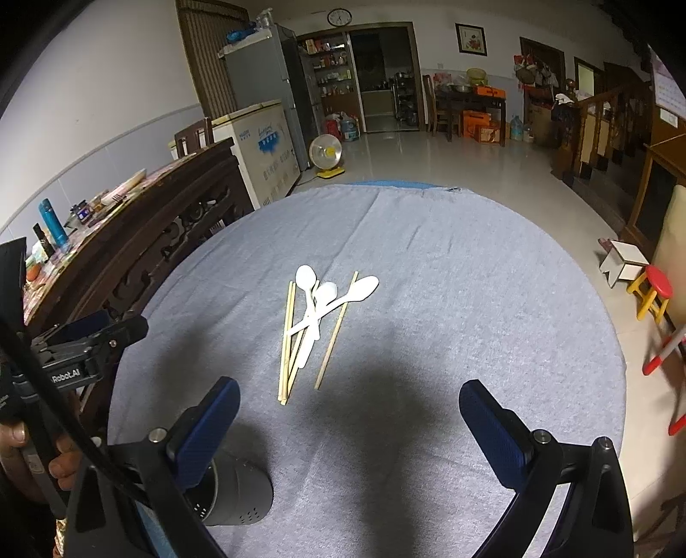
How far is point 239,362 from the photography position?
0.333 m

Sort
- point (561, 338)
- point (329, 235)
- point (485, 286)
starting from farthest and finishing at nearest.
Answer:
point (329, 235)
point (485, 286)
point (561, 338)

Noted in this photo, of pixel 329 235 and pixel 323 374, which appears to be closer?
pixel 323 374

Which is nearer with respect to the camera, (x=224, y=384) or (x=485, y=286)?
(x=224, y=384)

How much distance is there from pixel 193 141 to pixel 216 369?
1.373 metres

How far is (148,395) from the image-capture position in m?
0.311

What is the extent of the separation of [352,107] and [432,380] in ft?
15.024

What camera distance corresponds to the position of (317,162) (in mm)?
2338

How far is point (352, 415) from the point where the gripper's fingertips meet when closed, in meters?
0.159

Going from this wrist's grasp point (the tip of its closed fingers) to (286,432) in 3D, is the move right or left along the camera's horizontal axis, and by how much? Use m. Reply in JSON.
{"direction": "left", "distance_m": 0.068}

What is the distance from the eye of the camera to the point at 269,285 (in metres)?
0.434

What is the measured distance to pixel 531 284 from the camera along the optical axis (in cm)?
33.8

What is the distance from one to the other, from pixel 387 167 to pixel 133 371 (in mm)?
2689

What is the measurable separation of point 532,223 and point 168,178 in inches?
34.08

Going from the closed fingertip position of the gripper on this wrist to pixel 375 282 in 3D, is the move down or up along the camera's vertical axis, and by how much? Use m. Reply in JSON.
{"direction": "up", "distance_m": 0.066}

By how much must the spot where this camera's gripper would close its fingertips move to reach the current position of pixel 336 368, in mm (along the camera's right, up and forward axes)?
(-13, -42, 178)

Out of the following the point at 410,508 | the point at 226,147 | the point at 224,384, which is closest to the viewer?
the point at 224,384

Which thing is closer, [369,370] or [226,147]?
[369,370]

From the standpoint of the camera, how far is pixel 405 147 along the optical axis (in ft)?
9.617

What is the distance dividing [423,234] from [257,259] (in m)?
0.321

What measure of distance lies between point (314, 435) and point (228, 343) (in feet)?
0.634

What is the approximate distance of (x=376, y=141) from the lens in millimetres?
3330

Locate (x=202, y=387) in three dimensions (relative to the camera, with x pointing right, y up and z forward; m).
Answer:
(-0.200, -0.118, 0.313)

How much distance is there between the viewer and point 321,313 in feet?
1.214

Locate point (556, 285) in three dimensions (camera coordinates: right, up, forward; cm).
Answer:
(33.9, 2.7, 32.8)

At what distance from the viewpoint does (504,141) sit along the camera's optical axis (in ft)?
9.713

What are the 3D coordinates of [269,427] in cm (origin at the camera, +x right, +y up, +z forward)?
(-8.8, -14.1, 26.5)
